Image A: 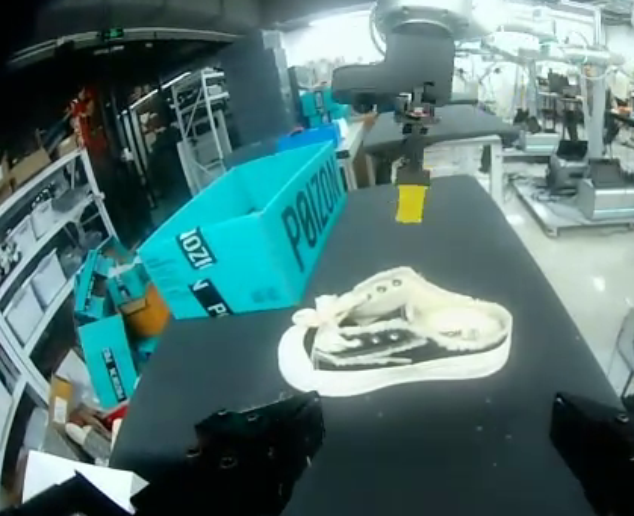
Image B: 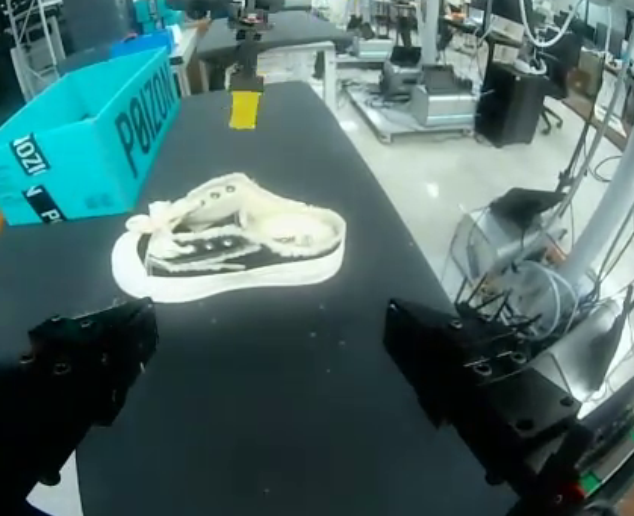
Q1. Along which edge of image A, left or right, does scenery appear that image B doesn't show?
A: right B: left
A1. B: left

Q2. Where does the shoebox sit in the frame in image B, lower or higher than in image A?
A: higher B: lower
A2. A: higher

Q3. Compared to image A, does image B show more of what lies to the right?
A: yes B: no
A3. A: yes

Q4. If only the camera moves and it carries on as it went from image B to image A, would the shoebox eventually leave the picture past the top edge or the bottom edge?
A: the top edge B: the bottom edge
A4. B: the bottom edge

